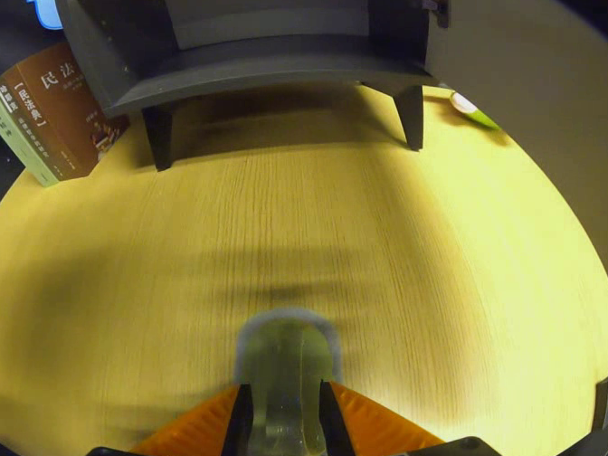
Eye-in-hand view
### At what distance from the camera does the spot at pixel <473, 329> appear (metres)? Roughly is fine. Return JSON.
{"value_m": 0.20}

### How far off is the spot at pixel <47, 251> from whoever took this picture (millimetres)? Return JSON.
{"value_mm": 274}

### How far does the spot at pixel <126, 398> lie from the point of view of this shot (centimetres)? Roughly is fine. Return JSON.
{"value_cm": 17}

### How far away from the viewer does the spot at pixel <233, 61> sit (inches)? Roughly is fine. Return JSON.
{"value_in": 12}

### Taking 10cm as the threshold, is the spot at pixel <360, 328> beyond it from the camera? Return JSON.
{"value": true}

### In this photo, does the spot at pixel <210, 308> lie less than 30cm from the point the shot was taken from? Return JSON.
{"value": true}

